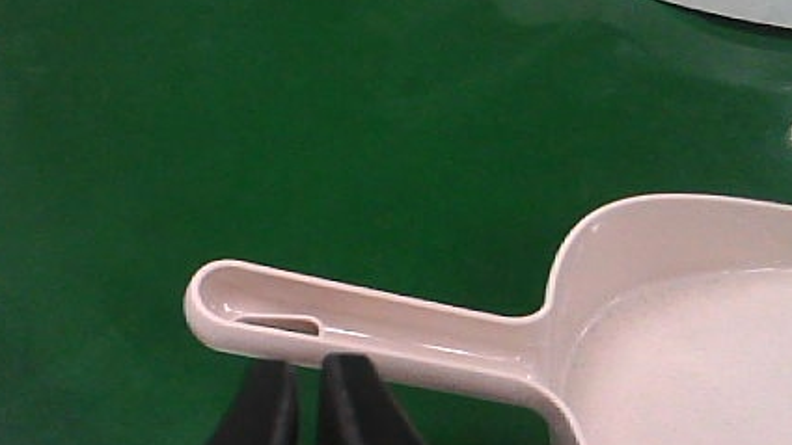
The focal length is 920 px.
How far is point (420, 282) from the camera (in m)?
0.419
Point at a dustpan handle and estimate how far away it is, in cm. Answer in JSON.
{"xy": [245, 308], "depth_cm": 29.9}
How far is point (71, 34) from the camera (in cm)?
58.0
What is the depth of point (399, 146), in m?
0.493
